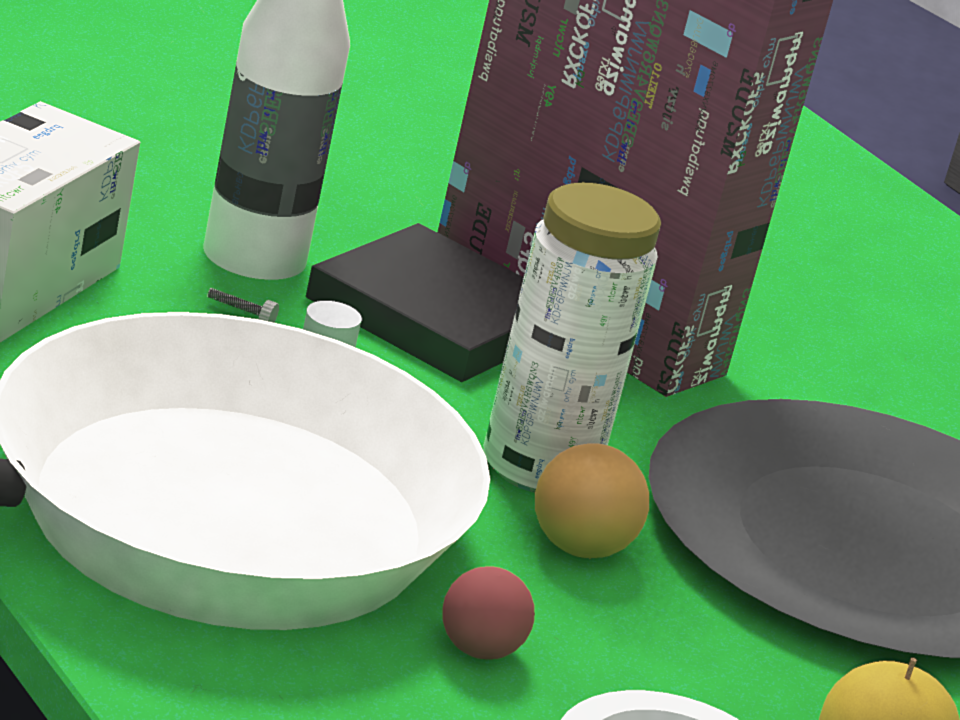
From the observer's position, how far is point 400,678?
4.204ft

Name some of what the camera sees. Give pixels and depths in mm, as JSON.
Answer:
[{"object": "pan", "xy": [235, 467], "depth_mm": 1404}, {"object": "box", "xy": [426, 298], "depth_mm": 1569}]

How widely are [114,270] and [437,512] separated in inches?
11.33

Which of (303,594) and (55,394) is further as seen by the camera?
(55,394)

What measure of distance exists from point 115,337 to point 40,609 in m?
0.20

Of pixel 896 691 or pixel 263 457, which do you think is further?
pixel 263 457

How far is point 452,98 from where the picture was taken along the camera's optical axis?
1881 mm

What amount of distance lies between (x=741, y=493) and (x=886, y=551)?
0.08 meters

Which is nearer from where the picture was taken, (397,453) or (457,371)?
(397,453)

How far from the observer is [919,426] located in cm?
157.0

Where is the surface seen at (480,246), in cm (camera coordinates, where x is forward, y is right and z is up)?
(164.4, 0.0, 6.6)

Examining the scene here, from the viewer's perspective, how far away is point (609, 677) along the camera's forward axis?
1317 mm

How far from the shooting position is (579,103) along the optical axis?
61.70 inches

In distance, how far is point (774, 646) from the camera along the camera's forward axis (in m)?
1.37

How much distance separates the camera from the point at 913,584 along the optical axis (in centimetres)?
144.1

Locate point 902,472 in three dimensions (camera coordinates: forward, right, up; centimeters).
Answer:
(153.9, 23.0, -6.1)

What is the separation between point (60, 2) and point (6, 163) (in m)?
0.43

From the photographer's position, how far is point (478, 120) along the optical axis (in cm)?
162.3
